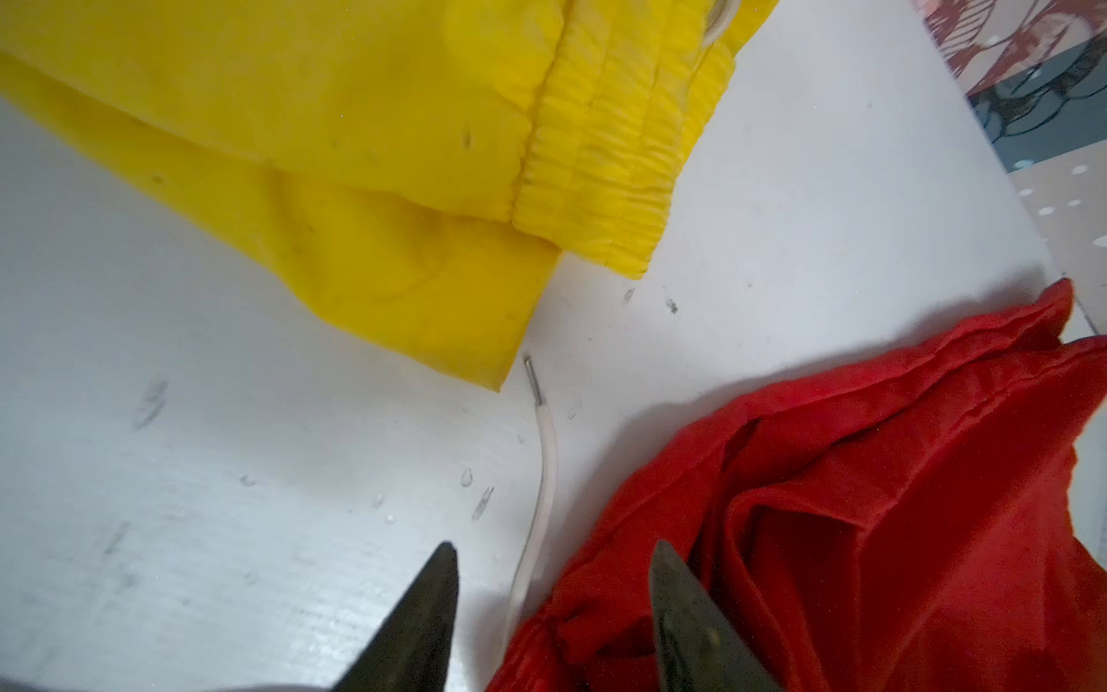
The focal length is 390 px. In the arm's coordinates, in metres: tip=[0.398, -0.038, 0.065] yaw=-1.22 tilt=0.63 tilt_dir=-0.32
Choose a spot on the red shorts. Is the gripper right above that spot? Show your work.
Red shorts: at (868, 509)
Spot straight below the gripper: (488, 490)
Gap right in the picture ≈ 0.167 m
Gap up in the picture ≈ -0.021 m
Picture right, in the arm's axes = (cos(yaw), sin(yaw)) = (cos(-1.22), sin(-1.22)) = (0.344, -0.939)
Picture up, in the arm's axes = (-sin(yaw), cos(yaw)) = (0.939, 0.344)
Move = gap right × picture right + gap up × picture up = 0.167 × (0.344, -0.939) + (-0.021) × (0.939, 0.344) = (0.038, -0.164) m
Goal = tip + move = (0.398, -0.038) + (0.038, -0.164) = (0.436, -0.202) m
Length of the move = √(0.038² + (-0.164)²) = 0.168 m
Lined up (within 0.02 m)? 0.168 ≥ 0.02, so no
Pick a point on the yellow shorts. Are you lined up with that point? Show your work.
Yellow shorts: at (359, 150)
Spot straight below the gripper: (488, 490)
Gap right in the picture ≈ -0.041 m
Gap up in the picture ≈ 0.094 m
Picture right, in the arm's axes = (cos(yaw), sin(yaw)) = (cos(-1.22), sin(-1.22)) = (0.344, -0.939)
Picture up, in the arm's axes = (-sin(yaw), cos(yaw)) = (0.939, 0.344)
Move = gap right × picture right + gap up × picture up = -0.041 × (0.344, -0.939) + 0.094 × (0.939, 0.344) = (0.074, 0.071) m
Goal = tip + move = (0.398, -0.038) + (0.074, 0.071) = (0.472, 0.033) m
Length of the move = √(0.074² + 0.071²) = 0.103 m
Lined up (within 0.02 m)? 0.103 ≥ 0.02, so no
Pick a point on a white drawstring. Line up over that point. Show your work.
White drawstring: at (548, 456)
Spot straight below the gripper: (488, 490)
Gap right in the picture ≈ 0.025 m
Gap up in the picture ≈ 0.009 m
Picture right, in the arm's axes = (cos(yaw), sin(yaw)) = (cos(-1.22), sin(-1.22)) = (0.344, -0.939)
Picture up, in the arm's axes = (-sin(yaw), cos(yaw)) = (0.939, 0.344)
Move = gap right × picture right + gap up × picture up = 0.025 × (0.344, -0.939) + 0.009 × (0.939, 0.344) = (0.017, -0.020) m
Goal = tip + move = (0.398, -0.038) + (0.017, -0.020) = (0.415, -0.058) m
Length of the move = √(0.017² + (-0.020)²) = 0.026 m
Already lined up (within 0.02 m)? 0.026 ≥ 0.02, so no
